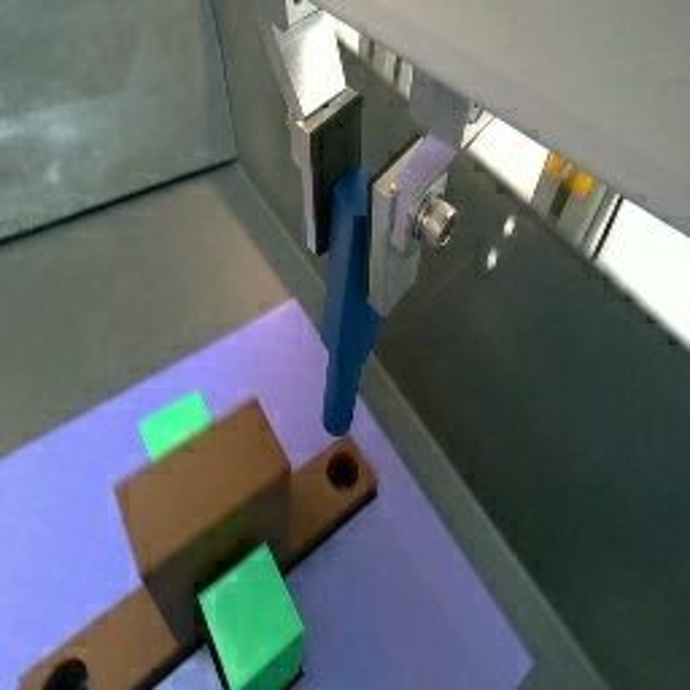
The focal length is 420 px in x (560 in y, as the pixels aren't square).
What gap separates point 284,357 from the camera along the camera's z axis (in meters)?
0.30

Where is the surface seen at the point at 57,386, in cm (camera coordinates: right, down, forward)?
(-22.0, 2.5, 32.8)

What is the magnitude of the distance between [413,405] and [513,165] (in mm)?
155

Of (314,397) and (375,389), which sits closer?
(314,397)

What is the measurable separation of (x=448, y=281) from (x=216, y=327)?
0.661ft

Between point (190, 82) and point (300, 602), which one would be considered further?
point (190, 82)

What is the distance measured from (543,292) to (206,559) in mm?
219

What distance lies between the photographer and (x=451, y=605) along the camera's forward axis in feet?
0.73

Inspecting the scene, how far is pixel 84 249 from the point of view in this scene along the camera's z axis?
1.332 ft

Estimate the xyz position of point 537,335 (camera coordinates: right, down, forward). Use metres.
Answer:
(0.126, -0.004, 0.263)

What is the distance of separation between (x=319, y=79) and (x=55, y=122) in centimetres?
41.1

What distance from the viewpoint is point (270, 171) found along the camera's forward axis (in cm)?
45.3

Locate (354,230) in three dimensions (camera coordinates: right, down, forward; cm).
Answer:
(0.6, -2.8, 14.0)

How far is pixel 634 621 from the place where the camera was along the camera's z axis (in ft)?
0.79

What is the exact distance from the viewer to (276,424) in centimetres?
26.8

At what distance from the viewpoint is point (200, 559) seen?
6.27 inches

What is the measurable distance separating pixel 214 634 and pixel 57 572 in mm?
111

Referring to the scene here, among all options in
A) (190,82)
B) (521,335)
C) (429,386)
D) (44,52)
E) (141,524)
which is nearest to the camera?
(141,524)

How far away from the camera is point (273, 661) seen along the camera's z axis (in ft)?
0.52

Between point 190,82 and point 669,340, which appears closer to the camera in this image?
point 669,340

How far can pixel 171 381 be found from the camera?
0.909ft

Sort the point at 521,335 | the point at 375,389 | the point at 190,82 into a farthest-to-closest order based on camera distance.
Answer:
the point at 190,82
the point at 375,389
the point at 521,335

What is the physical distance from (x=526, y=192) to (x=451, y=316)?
82 mm
